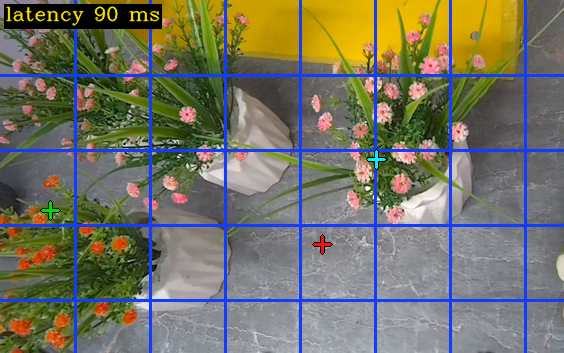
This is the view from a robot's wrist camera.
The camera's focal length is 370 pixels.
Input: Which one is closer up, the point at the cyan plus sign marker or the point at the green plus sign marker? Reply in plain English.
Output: The point at the cyan plus sign marker, it seems.
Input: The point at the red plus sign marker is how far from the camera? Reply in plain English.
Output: It's about 14.5 inches away.
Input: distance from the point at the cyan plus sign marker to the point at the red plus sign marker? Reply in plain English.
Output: roughly 6.7 inches
